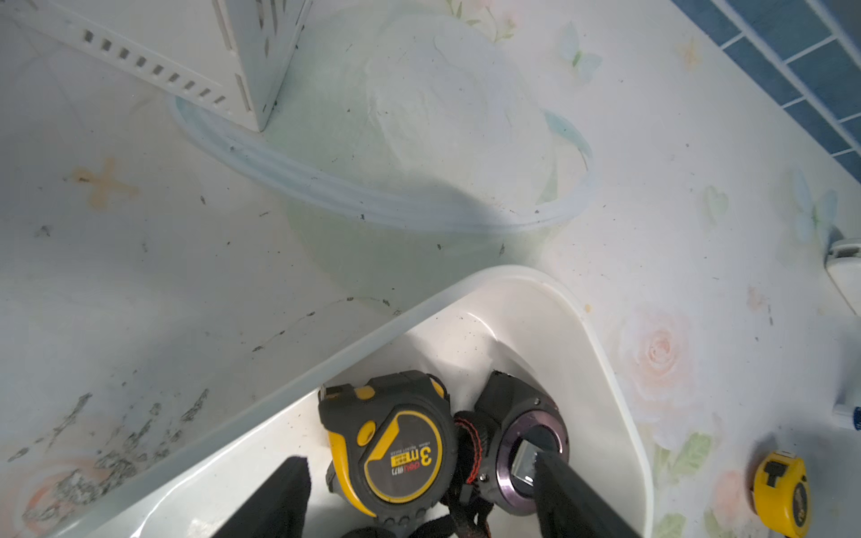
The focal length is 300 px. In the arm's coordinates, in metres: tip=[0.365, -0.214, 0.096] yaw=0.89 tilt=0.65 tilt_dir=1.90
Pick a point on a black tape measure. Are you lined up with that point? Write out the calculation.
Black tape measure: at (387, 421)
Going straight down, the gripper lands at: (382, 411)
Error right in the picture ≈ 0.002 m
Error up in the picture ≈ -0.004 m
Picture right, in the arm's axes = (cos(yaw), sin(yaw)) = (cos(0.89), sin(0.89)) = (0.629, 0.777)
Picture up, in the arm's axes = (-sin(yaw), cos(yaw)) = (-0.777, 0.629)
Move = error right · picture right + error up · picture up = 0.002 · (0.629, 0.777) + (-0.004) · (-0.777, 0.629) = (0.004, -0.001) m
Target = tip + move = (0.365, -0.214) + (0.004, -0.001) = (0.369, -0.215) m
Length of the move = √(0.004² + (-0.001)²) = 0.004 m
Lined up (within 0.02 m)? 0.004 < 0.02, so yes
